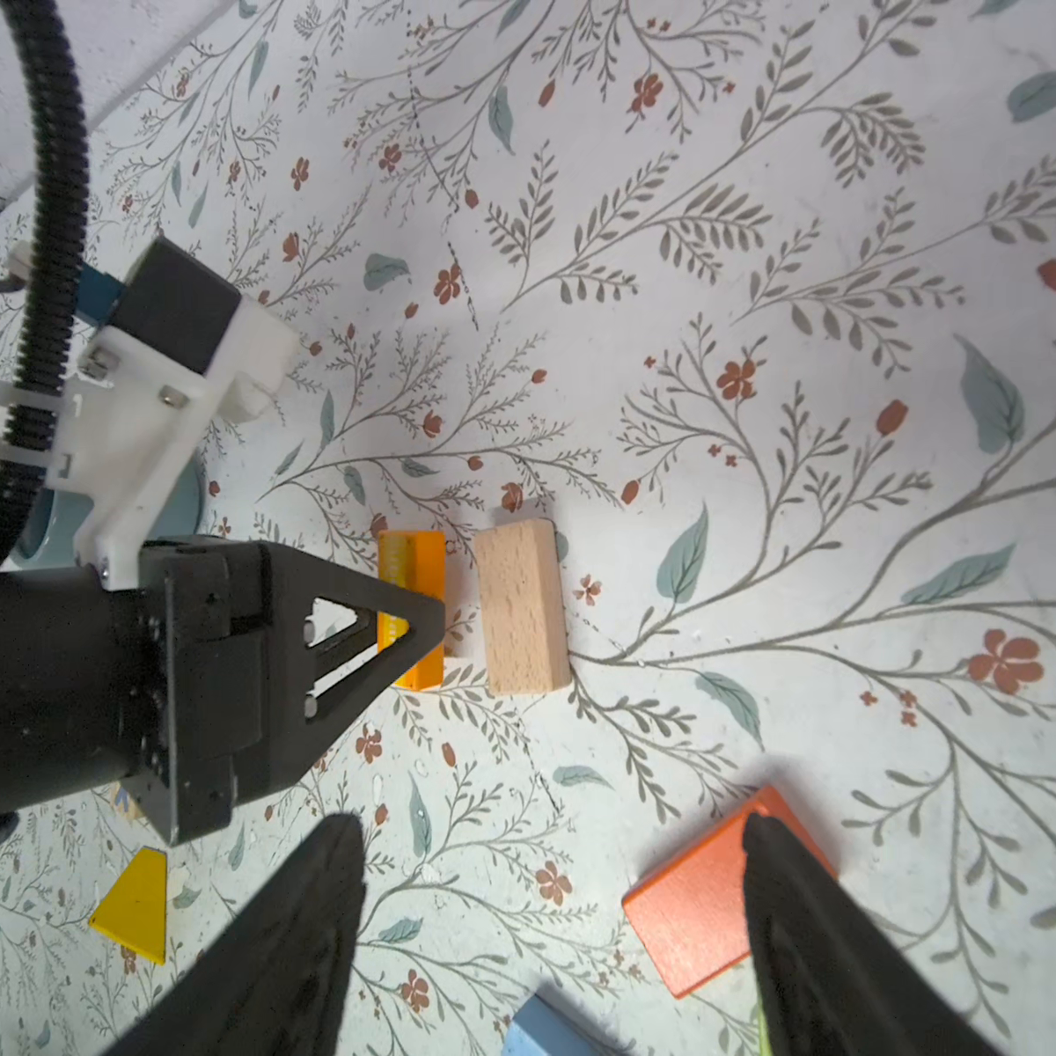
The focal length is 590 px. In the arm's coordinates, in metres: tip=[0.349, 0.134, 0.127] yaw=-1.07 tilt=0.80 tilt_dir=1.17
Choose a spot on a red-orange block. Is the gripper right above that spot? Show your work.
Red-orange block: at (693, 904)
Going straight down, the gripper lands at: (738, 725)
Gap right in the image ≈ -0.012 m
Gap up in the image ≈ -0.048 m
Image right, in the arm's axes = (cos(yaw), sin(yaw)) = (cos(-1.07), sin(-1.07)) = (0.480, -0.877)
Image up, in the arm's axes = (-sin(yaw), cos(yaw)) = (0.877, 0.480)
Move = gap right × image right + gap up × image up = -0.012 × (0.480, -0.877) + (-0.048) × (0.877, 0.480) = (-0.048, -0.013) m
Goal = tip + move = (0.349, 0.134) + (-0.048, -0.013) = (0.301, 0.121) m
Distance to move = √((-0.048)² + (-0.013)²) = 0.050 m
Lined up (within 0.02 m)? 0.050 ≥ 0.02, so no
